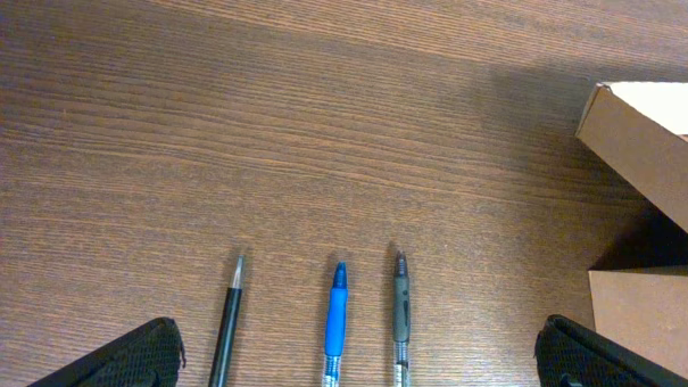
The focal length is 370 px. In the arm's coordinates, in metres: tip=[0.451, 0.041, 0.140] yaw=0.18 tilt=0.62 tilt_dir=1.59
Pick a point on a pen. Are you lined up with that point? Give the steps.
Pen: pixel (339, 291)
Spot straight below the gripper: (337, 293)
Offset right in the picture: about 0.000 m
Offset up in the picture: about 0.002 m
Picture right, in the arm's axes = (cos(yaw), sin(yaw)) = (cos(0.18), sin(0.18)) = (0.984, 0.179)
Picture up, in the arm's axes = (-sin(yaw), cos(yaw)) = (-0.179, 0.984)
Move = offset right * picture right + offset up * picture up = 0.000 * (0.984, 0.179) + 0.002 * (-0.179, 0.984) = (0.000, 0.002) m
New position = tip + move = (0.451, 0.041) + (0.000, 0.002) = (0.451, 0.043) m
Distance to move = sqrt(0.000^2 + 0.002^2) = 0.002 m
Lined up (within 0.02 m)? 0.002 < 0.02, so yes
